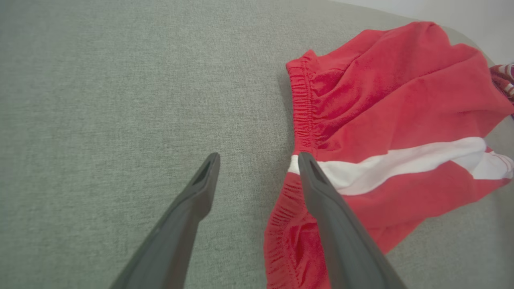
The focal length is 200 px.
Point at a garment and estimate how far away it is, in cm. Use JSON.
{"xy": [400, 104], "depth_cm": 15.8}
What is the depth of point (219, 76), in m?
0.179
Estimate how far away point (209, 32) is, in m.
0.203
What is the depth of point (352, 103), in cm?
17.4
